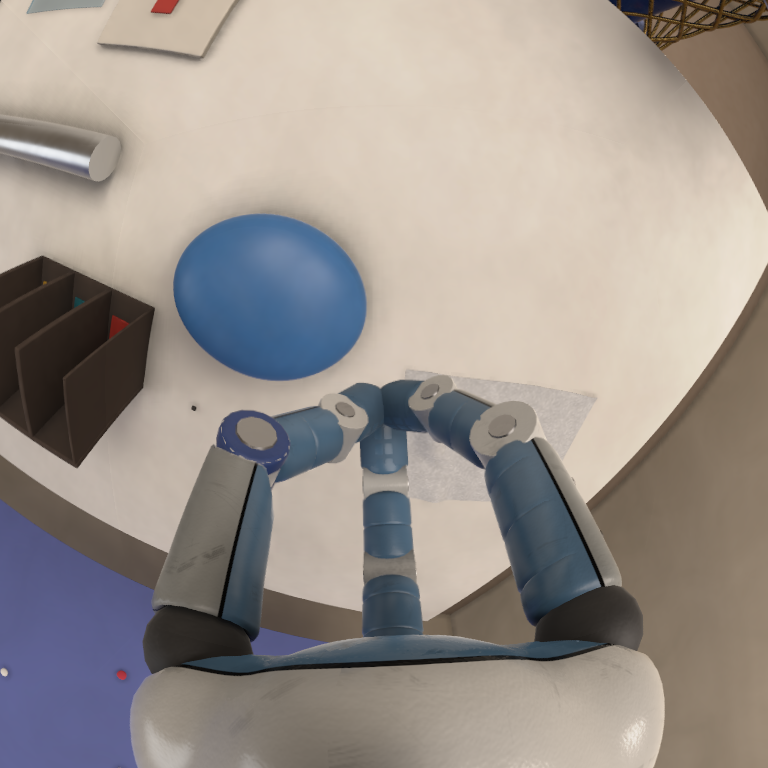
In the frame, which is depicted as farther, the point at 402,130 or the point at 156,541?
the point at 156,541

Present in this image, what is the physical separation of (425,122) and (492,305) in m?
0.174

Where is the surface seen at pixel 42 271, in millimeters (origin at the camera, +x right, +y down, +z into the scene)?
(-394, -130, 259)

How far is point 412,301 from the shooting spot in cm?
31.1

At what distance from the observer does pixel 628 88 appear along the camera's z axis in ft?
0.632

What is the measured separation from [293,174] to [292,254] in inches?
3.01

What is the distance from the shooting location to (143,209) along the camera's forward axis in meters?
0.249

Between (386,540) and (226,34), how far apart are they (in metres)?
0.376

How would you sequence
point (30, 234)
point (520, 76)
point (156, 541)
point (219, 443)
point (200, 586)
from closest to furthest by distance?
point (200, 586) < point (219, 443) < point (520, 76) < point (30, 234) < point (156, 541)

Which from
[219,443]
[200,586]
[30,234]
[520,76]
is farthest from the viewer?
[30,234]

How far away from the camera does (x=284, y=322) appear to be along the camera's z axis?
258 mm

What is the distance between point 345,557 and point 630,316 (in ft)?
1.725

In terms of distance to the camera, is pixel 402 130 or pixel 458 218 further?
pixel 458 218

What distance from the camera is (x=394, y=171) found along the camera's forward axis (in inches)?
9.88

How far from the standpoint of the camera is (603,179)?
246 millimetres

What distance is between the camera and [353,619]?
1952 mm

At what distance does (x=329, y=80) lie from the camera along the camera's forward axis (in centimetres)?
20.7

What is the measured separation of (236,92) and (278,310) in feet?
0.644

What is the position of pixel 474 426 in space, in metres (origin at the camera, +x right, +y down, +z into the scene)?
(0.023, 0.011, 0.087)

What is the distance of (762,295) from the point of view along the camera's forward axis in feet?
3.234

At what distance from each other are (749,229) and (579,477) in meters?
0.431

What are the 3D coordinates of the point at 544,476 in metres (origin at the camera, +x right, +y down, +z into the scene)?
(0.032, 0.018, 0.064)

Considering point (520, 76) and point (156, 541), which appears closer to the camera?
point (520, 76)
